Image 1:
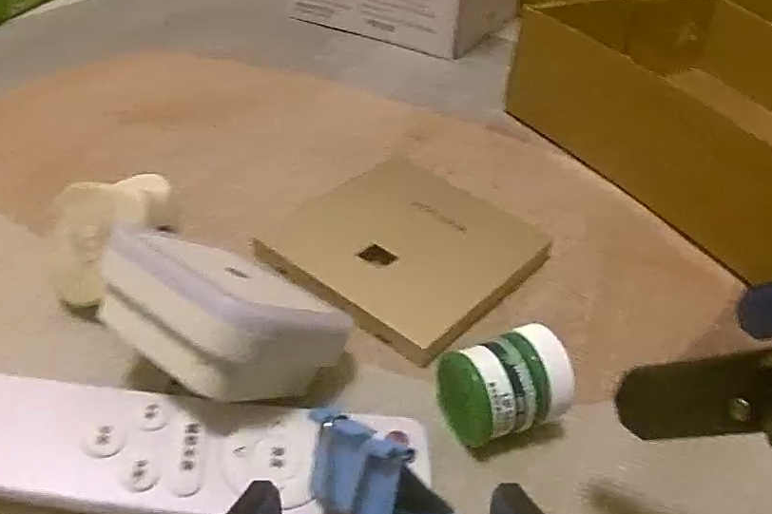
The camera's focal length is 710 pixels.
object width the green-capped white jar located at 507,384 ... 1.7 in
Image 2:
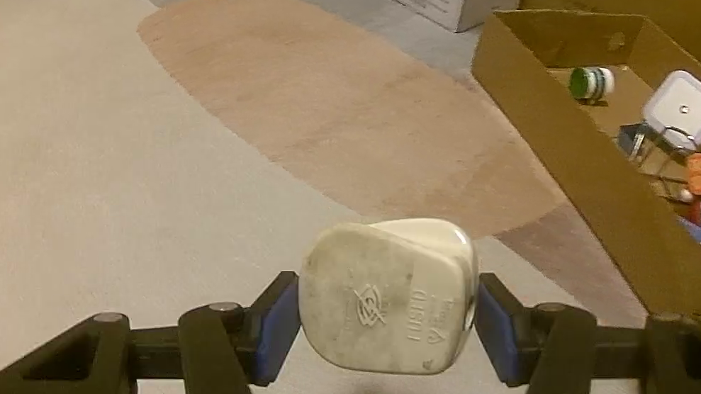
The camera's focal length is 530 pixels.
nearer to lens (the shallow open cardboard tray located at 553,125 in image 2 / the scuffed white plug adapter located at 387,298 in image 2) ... the scuffed white plug adapter
